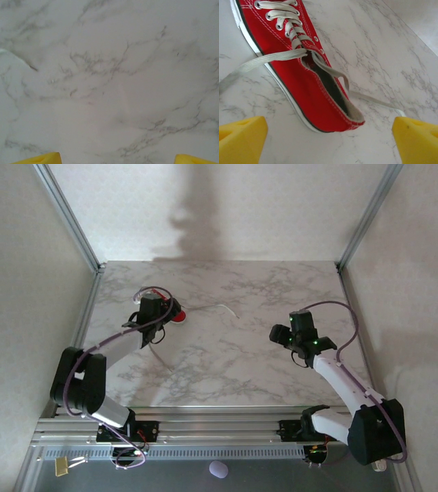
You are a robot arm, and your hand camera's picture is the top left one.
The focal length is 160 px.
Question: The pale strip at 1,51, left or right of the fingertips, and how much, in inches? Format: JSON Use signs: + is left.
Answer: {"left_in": 8.8}

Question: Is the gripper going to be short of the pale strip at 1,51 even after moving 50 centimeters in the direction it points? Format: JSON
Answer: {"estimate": false}

